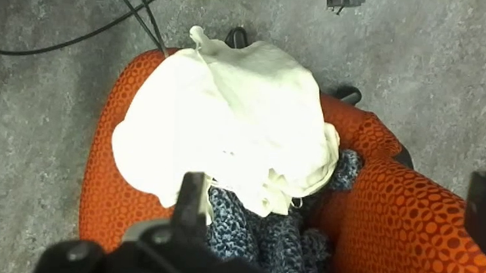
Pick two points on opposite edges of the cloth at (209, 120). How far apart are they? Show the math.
Actual size ≈ 34.3 cm
Edge pixels: (146, 80), (318, 188)
Size in the image = √((318 - 146)² + (188 - 80)²) = 203 px
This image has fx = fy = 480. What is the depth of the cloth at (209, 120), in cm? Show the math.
Distance from the camera = focal length · actual size / size in the image = 480 · 34.3 / 203 = 81.1 cm
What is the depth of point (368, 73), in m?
1.329
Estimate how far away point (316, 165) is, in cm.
78.1
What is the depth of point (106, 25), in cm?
132.0
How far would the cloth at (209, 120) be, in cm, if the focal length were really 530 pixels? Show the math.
Distance from the camera = focal length · actual size / size in the image = 530 · 34.3 / 203 = 89.6 cm
